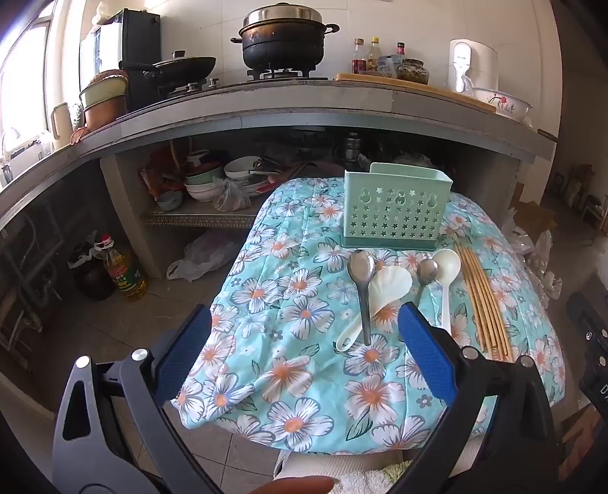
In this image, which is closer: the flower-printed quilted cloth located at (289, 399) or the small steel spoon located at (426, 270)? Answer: flower-printed quilted cloth
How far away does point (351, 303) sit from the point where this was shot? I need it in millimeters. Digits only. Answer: 316
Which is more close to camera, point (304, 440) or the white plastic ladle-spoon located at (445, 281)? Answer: point (304, 440)
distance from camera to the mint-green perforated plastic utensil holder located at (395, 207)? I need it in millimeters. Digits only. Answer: 370
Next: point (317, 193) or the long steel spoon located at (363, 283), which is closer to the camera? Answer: long steel spoon located at (363, 283)
